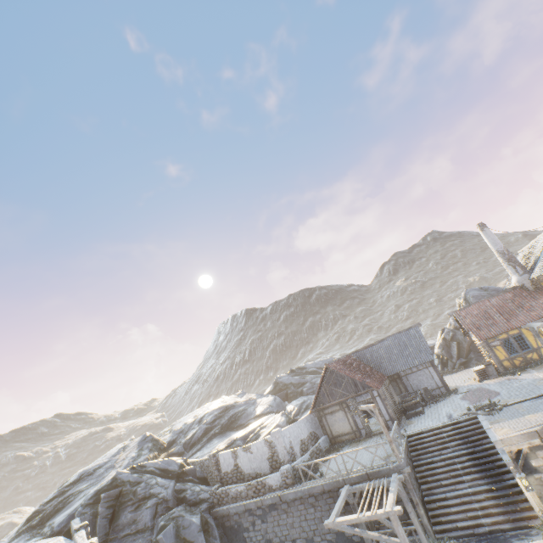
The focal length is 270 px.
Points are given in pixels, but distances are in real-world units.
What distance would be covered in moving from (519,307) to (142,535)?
3270cm

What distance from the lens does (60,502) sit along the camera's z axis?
2358cm

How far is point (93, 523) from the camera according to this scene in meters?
18.9

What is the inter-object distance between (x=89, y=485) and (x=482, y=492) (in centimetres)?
2945

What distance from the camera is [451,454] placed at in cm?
1556

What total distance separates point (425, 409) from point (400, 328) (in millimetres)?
59631

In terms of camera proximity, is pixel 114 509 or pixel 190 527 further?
pixel 114 509

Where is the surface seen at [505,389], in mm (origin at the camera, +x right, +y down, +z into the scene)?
(16008, 8106, 18594)

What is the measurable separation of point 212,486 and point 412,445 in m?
15.2

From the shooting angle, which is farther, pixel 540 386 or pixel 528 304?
pixel 528 304

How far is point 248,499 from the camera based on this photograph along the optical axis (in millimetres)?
18422

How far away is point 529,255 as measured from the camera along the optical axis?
1016 inches

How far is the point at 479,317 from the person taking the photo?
2400cm

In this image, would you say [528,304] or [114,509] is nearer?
[114,509]

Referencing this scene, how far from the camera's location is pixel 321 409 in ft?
74.4

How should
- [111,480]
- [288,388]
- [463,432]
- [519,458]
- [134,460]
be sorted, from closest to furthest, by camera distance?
[519,458] → [463,432] → [111,480] → [134,460] → [288,388]

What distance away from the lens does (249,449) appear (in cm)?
2003

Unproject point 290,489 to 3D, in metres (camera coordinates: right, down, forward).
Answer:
(1.20, 13.65, 17.03)

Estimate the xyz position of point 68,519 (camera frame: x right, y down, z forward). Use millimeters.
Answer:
(-14828, 18110, 19812)

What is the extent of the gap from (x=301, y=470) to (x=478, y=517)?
381 inches

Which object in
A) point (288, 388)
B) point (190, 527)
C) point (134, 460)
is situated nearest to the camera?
point (190, 527)

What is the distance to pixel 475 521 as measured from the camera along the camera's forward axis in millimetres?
12789

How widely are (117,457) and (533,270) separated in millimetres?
41487
